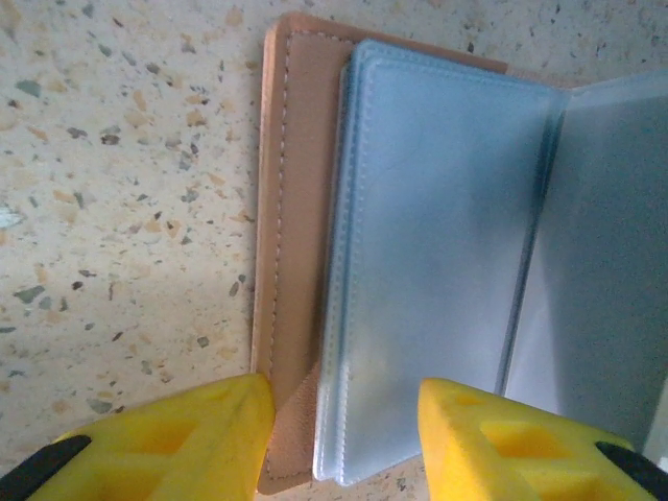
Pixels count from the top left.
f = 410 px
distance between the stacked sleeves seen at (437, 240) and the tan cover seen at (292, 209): 3.2 centimeters
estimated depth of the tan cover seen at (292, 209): 8.0 centimeters
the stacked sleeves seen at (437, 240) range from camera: 8.8 centimeters
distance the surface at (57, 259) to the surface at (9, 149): 1.9 centimeters
